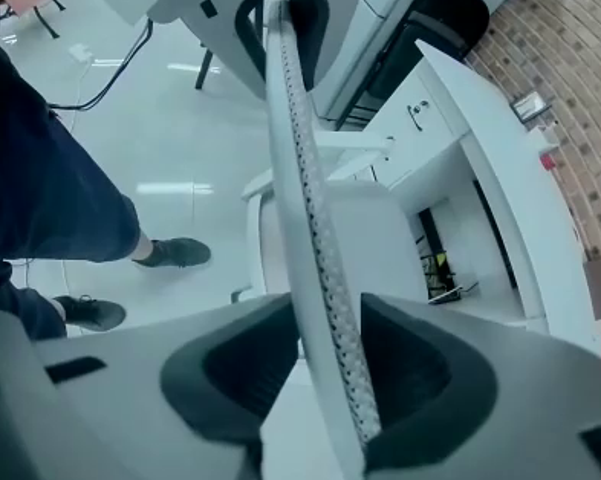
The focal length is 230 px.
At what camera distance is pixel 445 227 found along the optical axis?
3.470 ft

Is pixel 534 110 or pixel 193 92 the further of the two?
pixel 193 92

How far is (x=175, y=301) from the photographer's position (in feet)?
2.509

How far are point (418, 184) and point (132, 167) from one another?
3.752 feet

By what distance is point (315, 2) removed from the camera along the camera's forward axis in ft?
0.296

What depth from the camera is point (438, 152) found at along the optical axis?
0.570m

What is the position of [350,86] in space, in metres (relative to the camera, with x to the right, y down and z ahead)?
(0.237, -0.744, 0.938)

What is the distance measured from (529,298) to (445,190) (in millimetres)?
669

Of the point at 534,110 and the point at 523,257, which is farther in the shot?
the point at 534,110

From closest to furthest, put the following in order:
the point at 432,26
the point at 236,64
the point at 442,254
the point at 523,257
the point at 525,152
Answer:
the point at 236,64
the point at 523,257
the point at 525,152
the point at 432,26
the point at 442,254

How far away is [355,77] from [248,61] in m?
1.041

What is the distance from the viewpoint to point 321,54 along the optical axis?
0.126 metres

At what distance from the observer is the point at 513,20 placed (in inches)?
18.06

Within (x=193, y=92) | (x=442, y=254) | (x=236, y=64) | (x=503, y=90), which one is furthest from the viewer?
(x=442, y=254)

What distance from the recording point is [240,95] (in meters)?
1.057

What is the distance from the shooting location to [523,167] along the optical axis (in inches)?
17.95

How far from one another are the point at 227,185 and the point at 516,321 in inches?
40.87

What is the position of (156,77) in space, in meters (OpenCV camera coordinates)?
(-0.789, -0.798, 0.924)

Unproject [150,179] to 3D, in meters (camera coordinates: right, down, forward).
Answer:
(-0.601, -0.213, 0.825)

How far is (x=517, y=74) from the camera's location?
56.0 centimetres

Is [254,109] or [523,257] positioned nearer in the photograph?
[523,257]

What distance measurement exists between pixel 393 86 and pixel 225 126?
2.747ft

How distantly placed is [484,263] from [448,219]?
0.958 ft
